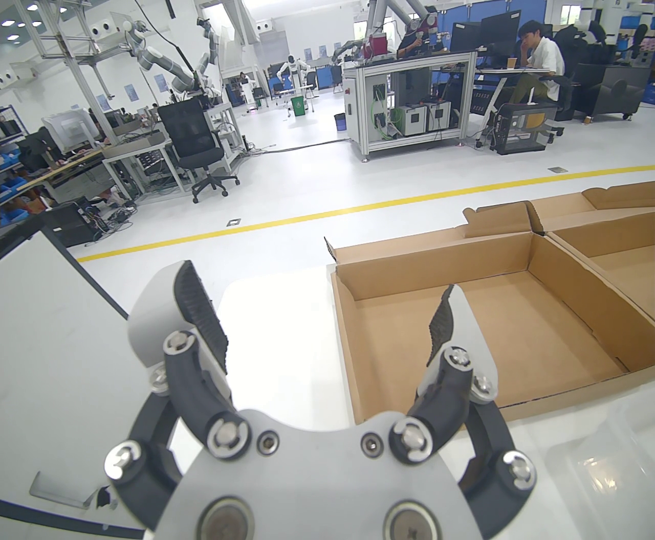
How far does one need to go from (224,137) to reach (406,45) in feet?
8.419

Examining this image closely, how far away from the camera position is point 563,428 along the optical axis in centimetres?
22.4

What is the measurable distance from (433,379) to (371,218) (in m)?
1.946

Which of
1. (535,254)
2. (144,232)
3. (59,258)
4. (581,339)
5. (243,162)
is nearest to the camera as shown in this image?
(581,339)

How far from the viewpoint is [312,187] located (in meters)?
2.545

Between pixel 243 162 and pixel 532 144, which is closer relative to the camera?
pixel 532 144

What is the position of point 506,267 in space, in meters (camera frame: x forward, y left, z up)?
(0.380, -0.299, 0.009)

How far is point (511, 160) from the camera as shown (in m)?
2.264

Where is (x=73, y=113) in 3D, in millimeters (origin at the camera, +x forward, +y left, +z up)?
(2680, 2984, 1942)

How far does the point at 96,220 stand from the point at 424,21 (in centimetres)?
407.9

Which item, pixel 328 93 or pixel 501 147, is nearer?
pixel 501 147

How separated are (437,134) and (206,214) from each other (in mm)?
2663

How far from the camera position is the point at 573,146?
229.0 centimetres

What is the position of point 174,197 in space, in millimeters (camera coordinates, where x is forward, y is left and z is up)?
(3055, 1843, 974)

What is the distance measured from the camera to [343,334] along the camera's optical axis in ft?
0.903

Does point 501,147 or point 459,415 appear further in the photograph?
point 501,147

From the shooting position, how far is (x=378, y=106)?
8.522ft

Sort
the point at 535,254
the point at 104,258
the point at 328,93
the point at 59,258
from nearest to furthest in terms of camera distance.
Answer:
1. the point at 535,254
2. the point at 59,258
3. the point at 104,258
4. the point at 328,93

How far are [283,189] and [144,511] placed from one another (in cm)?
278.1

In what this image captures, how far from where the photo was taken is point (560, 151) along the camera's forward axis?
224.6 centimetres

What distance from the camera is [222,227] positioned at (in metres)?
2.240

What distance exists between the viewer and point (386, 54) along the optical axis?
2.462 metres

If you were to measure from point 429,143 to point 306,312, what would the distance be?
10.768 ft
